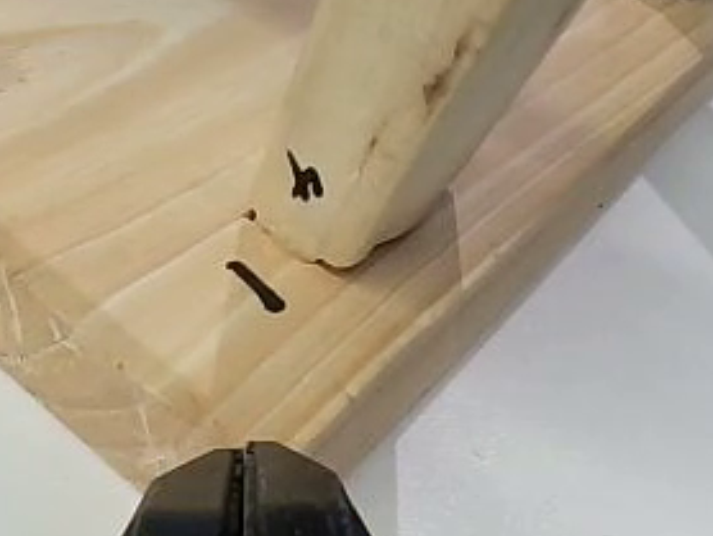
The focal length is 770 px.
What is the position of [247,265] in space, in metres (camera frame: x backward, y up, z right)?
(-0.119, 0.000, -0.017)

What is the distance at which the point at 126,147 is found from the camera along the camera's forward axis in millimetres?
131

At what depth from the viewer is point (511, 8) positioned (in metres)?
0.097

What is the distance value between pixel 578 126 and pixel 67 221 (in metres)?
0.107

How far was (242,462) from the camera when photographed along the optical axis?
0.286 ft

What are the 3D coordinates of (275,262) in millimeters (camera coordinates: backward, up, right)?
(-121, 1, -13)

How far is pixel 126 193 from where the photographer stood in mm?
123

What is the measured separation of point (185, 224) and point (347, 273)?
0.086 feet

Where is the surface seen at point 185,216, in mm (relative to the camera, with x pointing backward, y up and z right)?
(-123, 8, -27)

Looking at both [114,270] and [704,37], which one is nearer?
[114,270]

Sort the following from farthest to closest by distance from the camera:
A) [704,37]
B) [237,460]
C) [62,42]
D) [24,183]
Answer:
[704,37], [62,42], [24,183], [237,460]

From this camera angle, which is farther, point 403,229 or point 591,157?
point 591,157

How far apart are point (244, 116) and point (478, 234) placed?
4.7cm

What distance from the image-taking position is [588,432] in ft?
0.465

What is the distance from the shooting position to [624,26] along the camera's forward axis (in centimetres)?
21.5

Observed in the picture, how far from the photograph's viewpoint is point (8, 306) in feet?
0.362

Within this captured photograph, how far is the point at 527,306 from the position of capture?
16.1 centimetres

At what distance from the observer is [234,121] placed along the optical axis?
0.471ft

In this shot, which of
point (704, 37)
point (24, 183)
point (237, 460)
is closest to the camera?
point (237, 460)

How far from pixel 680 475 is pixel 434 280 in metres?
0.057

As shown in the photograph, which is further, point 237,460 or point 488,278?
point 488,278

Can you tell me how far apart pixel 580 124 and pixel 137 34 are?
3.59 inches
